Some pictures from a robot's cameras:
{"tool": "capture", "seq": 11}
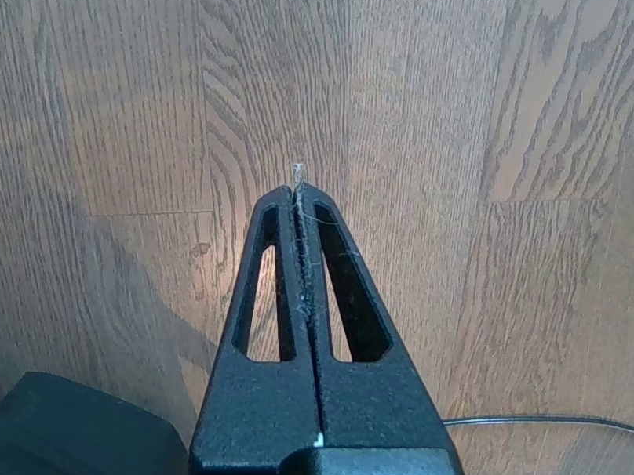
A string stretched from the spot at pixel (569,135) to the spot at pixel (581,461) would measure 0.411 metres.
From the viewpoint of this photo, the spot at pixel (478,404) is 0.600 metres away.
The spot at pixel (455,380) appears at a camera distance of 0.580 metres.
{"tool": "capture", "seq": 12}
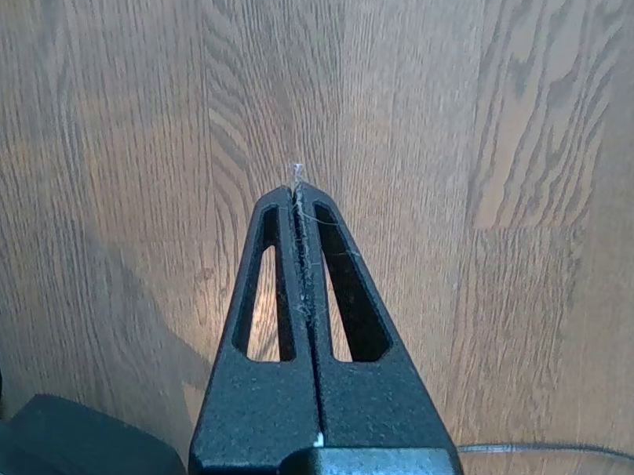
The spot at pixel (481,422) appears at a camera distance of 0.608 metres.
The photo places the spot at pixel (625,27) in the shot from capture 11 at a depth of 0.441 metres.
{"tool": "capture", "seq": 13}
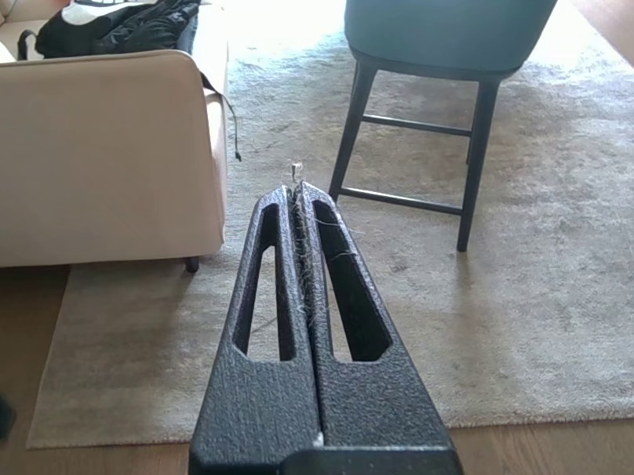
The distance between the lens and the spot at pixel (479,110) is 1.159 metres.
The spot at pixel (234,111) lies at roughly 1.765 metres from the camera.
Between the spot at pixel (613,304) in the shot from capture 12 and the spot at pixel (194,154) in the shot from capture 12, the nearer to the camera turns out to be the spot at pixel (194,154) in the shot from capture 12.
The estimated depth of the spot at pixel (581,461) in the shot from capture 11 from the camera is 0.656 metres.
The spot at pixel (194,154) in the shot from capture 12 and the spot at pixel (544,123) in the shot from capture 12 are 0.329 metres apart.
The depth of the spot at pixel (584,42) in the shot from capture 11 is 0.441 metres.
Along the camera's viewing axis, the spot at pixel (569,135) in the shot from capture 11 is 0.474 metres out.
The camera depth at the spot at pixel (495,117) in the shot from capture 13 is 1.804 metres.
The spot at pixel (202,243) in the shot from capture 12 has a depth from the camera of 0.505 metres.
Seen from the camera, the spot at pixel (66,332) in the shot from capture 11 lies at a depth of 0.515 metres.
